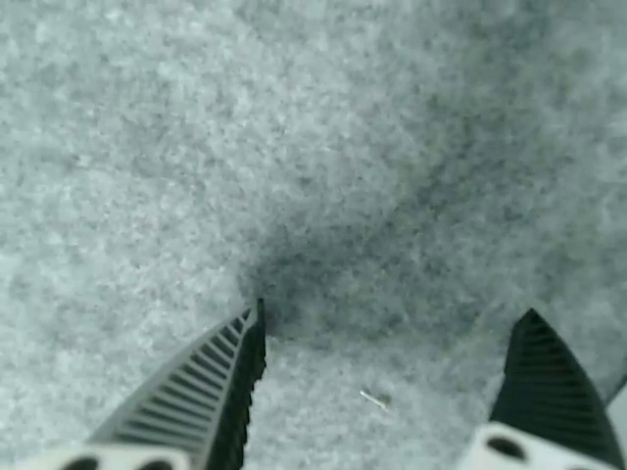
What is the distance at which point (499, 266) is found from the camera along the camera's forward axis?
0.347 ft

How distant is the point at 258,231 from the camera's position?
0.330 feet

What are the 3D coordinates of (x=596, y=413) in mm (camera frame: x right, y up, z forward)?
(47, -29, 72)

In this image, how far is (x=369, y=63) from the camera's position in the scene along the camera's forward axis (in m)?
0.088

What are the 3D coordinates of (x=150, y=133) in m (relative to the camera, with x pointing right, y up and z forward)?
(-0.032, 0.020, 0.093)

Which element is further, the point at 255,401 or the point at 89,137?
the point at 255,401

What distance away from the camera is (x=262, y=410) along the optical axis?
0.382 ft

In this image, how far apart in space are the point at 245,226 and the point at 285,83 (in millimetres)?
32

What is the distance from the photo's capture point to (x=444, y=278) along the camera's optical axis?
0.349 ft

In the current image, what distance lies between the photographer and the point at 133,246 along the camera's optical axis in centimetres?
10.1

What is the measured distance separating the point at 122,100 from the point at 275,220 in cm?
4.0

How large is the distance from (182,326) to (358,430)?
0.180ft

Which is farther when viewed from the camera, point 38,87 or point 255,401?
point 255,401

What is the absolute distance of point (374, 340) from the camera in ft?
0.365

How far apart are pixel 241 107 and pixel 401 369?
0.247 ft

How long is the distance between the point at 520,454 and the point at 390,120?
6.4 cm

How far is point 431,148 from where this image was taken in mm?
95

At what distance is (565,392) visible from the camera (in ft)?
0.257

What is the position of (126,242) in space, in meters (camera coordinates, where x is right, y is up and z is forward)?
(-0.040, -0.002, 0.101)

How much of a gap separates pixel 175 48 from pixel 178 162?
0.073 feet
